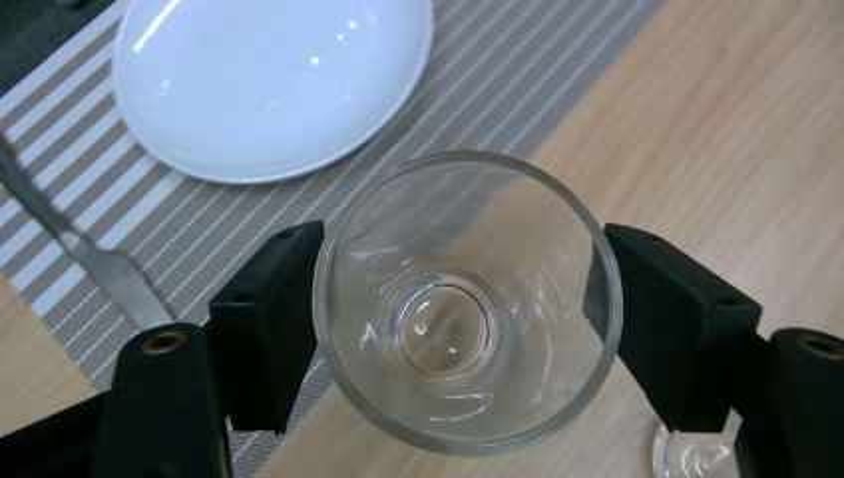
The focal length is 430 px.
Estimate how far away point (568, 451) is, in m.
0.203
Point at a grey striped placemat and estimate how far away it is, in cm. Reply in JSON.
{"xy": [522, 54], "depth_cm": 26.4}
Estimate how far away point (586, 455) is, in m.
0.202
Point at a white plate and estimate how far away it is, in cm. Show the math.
Position in the image: (261, 84)
Endpoints: (116, 91), (409, 91)
Apparent size = 409 - 116 = 293 px
True size ≈ 18.2 cm
Depth = focal length * true size / apparent size = 430 * 18.2 / 293 = 26.7 cm
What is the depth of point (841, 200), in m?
0.224
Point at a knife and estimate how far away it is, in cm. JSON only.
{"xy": [110, 267], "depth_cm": 24.6}
